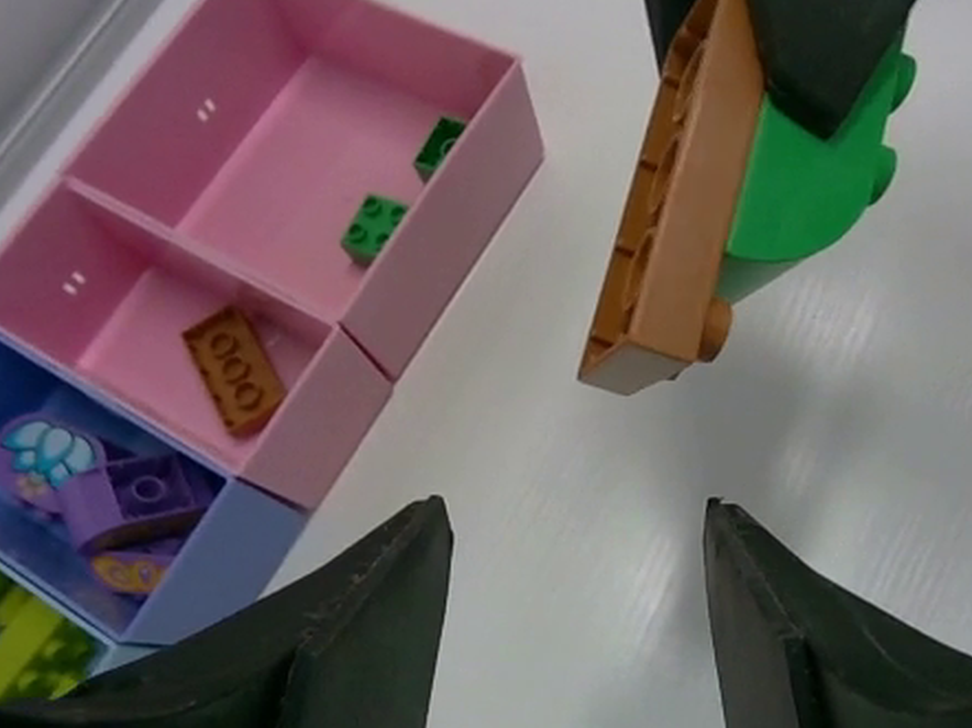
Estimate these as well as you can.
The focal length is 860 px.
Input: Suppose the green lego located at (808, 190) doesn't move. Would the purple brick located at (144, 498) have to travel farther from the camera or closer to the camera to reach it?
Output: closer
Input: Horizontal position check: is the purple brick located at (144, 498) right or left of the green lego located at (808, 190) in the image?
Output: left
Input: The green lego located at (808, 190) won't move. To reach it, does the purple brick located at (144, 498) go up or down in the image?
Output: up
